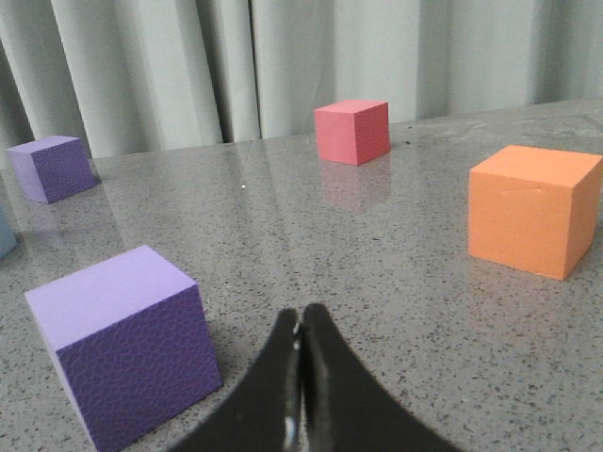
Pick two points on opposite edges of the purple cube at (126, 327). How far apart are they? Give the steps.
True size ≈ 8.3 cm
Edges: (99, 263), (165, 420)
Size in pixels = sqrt((165 - 99)^2 + (420 - 263)^2) = 170 px
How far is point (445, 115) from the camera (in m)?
0.720
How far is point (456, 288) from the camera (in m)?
0.286
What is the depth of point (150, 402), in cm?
20.7
